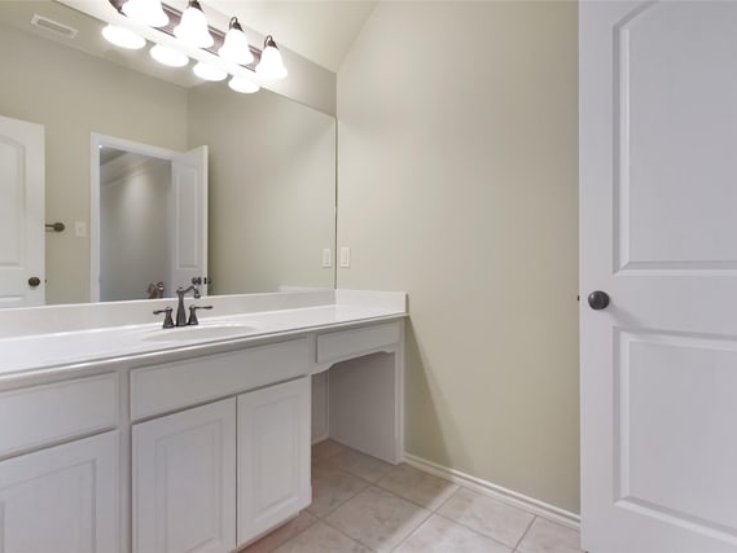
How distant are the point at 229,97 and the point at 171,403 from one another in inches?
54.1

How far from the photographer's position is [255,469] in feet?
4.25

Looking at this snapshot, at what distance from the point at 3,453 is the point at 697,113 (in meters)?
1.93

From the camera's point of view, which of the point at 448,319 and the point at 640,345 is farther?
the point at 448,319

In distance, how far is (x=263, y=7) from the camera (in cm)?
182

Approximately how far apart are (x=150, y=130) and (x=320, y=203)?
2.93 feet

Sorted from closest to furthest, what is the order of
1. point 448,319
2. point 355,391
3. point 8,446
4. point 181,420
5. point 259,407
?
point 8,446
point 181,420
point 259,407
point 448,319
point 355,391

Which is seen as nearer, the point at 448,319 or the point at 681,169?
the point at 681,169

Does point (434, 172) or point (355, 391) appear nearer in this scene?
point (434, 172)

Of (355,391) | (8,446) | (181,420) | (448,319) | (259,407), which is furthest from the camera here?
(355,391)

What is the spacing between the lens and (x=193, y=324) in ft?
5.01

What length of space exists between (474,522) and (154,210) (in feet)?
5.89

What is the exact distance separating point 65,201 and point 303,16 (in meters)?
1.42

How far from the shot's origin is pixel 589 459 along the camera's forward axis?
1.28 m

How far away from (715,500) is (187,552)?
4.99ft

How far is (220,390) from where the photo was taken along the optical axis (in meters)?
1.18

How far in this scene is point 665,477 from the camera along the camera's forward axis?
3.78ft

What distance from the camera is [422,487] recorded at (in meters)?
1.75

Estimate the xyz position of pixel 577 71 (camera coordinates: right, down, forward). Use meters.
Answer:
(0.77, -0.75, 1.40)

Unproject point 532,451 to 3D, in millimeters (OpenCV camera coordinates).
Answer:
(669, 711, 1556)

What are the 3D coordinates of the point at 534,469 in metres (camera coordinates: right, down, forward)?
(0.67, 0.78, 1.55)

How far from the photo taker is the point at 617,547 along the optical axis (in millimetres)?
1226

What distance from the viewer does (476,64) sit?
65.9 inches
